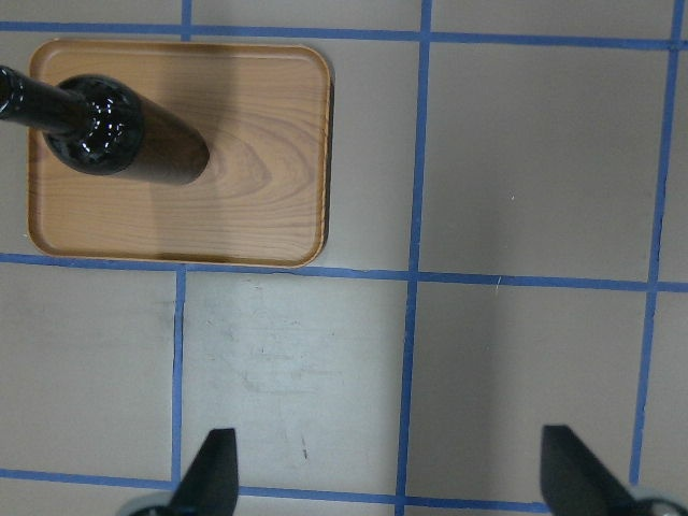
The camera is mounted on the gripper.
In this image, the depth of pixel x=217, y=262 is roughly 52.2 cm.
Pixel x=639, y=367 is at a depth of 51.1 cm.
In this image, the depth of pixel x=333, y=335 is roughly 52.2 cm.
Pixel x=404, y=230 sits 51.2 cm from the camera.
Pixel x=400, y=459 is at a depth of 52.8 cm.
